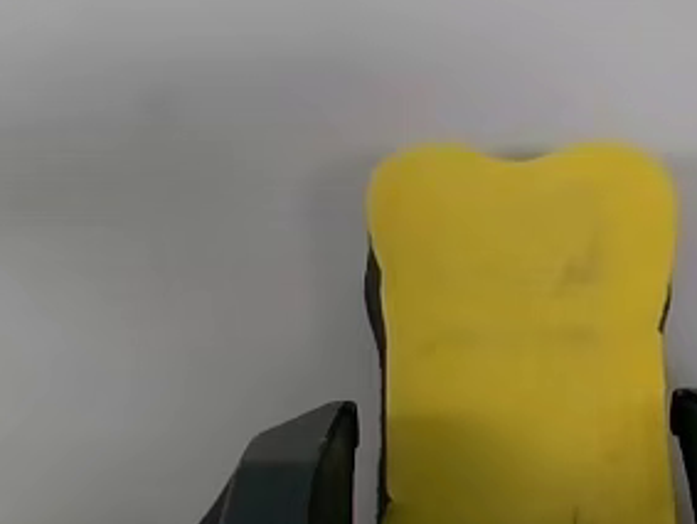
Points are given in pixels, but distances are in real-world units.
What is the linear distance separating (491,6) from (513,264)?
1.78 inches

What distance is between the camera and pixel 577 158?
106mm

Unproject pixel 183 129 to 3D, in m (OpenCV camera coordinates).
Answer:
(-0.021, -0.017, 0.130)

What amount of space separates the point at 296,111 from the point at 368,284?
0.097ft

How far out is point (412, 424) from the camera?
0.310 feet

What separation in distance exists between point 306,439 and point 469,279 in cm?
2.6

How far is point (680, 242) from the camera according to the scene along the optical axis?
113 millimetres

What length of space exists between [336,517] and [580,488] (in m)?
0.023

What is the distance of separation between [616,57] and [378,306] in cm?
4.8

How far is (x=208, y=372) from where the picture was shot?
115 mm

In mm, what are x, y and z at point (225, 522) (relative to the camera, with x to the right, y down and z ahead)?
(-9, 20, 72)

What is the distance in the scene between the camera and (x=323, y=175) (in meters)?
0.124

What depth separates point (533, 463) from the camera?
91mm

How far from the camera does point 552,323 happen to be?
0.319 ft

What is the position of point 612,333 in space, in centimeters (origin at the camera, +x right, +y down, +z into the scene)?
(2.7, 0.7, 9.7)

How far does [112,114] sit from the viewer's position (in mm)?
132

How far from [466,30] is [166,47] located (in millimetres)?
40

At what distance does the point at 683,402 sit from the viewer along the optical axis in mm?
96
